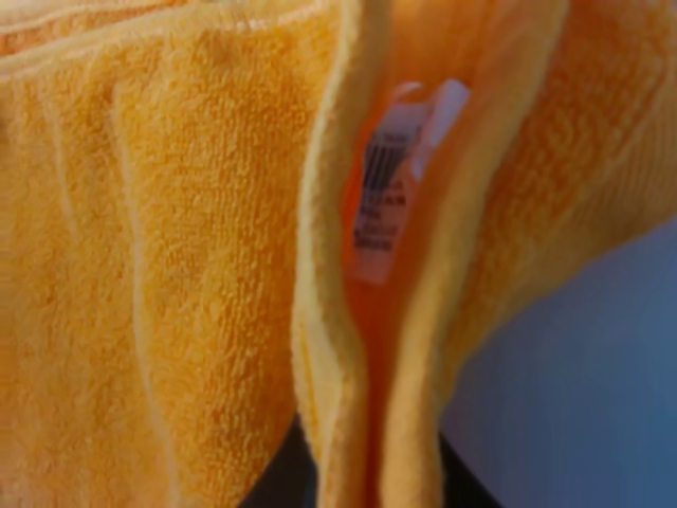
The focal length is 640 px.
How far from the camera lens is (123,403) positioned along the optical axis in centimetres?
14.5

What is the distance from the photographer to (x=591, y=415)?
0.111 metres

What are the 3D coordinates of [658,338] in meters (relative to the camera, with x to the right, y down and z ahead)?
(0.051, 0.013, 0.105)

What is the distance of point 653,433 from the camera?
0.103 metres

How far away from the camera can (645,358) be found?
0.348ft

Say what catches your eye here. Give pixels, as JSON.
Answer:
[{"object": "white label", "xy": [391, 175]}]

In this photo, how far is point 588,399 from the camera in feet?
0.362

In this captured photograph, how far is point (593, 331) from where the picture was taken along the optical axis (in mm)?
109

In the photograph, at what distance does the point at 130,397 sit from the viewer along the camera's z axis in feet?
0.471

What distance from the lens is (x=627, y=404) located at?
0.351 feet

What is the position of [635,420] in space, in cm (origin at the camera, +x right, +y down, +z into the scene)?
(4.8, 2.7, 10.6)
